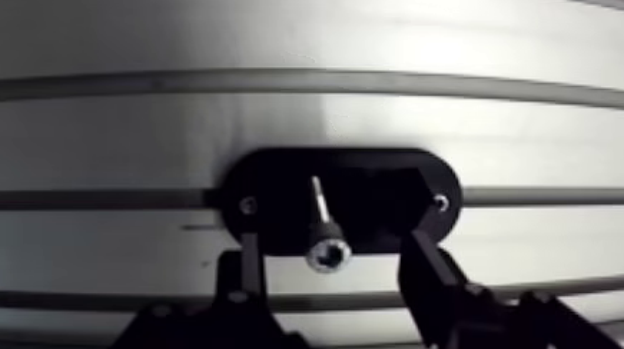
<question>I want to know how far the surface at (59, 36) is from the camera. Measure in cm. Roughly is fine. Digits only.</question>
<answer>21</answer>
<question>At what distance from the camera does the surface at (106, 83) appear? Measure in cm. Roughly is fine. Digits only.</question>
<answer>22</answer>
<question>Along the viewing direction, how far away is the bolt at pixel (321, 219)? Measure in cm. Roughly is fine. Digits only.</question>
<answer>19</answer>
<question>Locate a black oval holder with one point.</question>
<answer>(385, 183)</answer>
